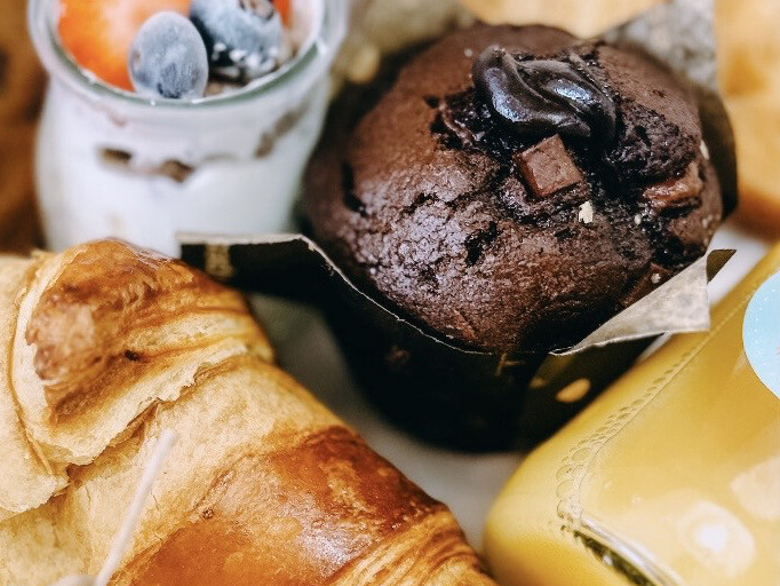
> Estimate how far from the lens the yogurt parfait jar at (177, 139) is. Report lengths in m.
0.344 meters, roughly.
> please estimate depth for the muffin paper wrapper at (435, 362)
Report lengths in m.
About 0.334 meters.
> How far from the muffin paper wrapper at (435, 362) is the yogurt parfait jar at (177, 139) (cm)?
My estimate is 6.3 centimeters.
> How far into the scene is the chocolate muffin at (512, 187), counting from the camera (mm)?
The chocolate muffin at (512, 187) sits about 320 millimeters away.
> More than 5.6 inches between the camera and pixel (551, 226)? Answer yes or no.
Yes
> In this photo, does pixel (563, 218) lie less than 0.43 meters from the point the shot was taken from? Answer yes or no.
Yes
